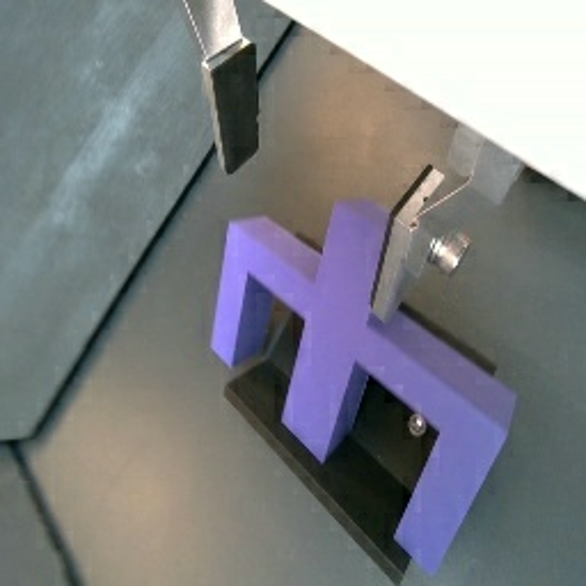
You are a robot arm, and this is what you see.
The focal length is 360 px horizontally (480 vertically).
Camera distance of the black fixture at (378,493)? 18.9 cm.
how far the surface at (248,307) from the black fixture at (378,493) Around 10.7 cm.
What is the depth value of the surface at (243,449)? Somewhere near 24.0 cm.
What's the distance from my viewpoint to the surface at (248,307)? Around 21.7 cm.
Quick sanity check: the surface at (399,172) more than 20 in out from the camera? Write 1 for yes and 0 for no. 0
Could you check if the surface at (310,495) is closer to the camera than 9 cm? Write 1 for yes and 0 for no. 0
